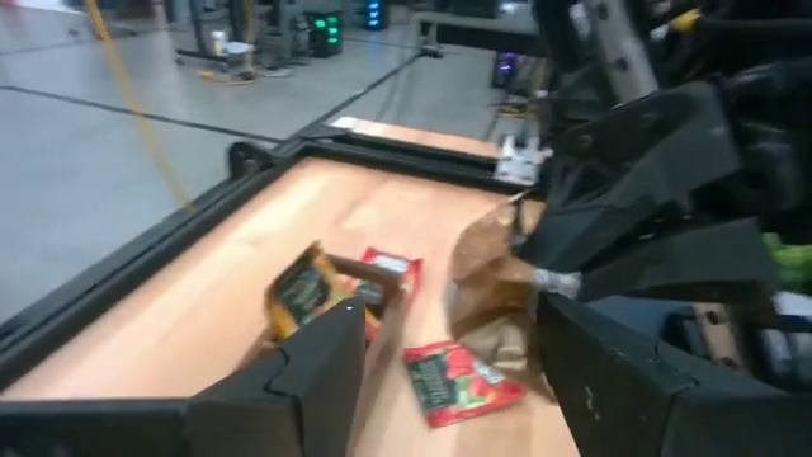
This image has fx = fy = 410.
the dark green label at (x=435, y=387) z distance from camera: 297 millimetres.
TCP vertical move in camera frame for the dark green label at (x=435, y=387): Down.
